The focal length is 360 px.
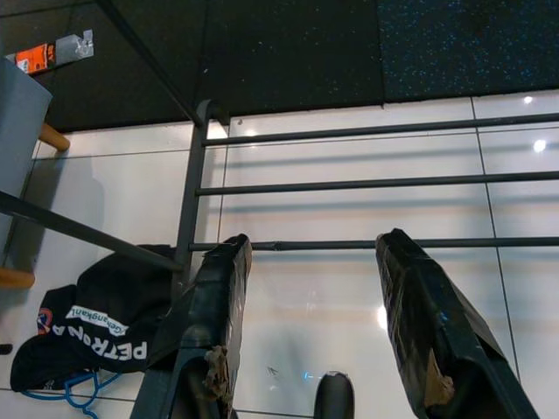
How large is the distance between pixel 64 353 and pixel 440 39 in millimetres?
979

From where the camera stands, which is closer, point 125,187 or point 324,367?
point 324,367

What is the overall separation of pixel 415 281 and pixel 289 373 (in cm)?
59.6

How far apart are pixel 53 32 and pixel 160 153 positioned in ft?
1.75

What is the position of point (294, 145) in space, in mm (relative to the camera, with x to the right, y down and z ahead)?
(32, -134, 750)

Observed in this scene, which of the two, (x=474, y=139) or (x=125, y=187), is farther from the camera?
(x=125, y=187)

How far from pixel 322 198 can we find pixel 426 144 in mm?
228

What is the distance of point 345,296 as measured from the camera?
62.8 centimetres

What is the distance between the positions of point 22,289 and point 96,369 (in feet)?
0.90

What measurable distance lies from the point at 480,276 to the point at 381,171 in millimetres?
253

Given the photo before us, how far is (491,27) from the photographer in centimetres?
71.6

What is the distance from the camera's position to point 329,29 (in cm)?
80.5

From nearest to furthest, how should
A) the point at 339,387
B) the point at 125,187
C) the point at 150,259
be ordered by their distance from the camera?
the point at 150,259, the point at 339,387, the point at 125,187

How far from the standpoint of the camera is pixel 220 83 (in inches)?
32.56

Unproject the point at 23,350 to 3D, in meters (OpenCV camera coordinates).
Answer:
(-0.508, 0.279, 0.701)

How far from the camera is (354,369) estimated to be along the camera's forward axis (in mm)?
589

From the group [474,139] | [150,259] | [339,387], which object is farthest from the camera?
[474,139]

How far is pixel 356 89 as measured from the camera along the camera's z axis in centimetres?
74.8

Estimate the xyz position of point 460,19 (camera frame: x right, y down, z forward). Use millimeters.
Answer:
(381, -399, 737)

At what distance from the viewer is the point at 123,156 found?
832mm

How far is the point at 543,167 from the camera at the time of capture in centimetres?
63.1

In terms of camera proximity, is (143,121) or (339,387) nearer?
(339,387)

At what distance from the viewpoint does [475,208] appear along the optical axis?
0.63 meters
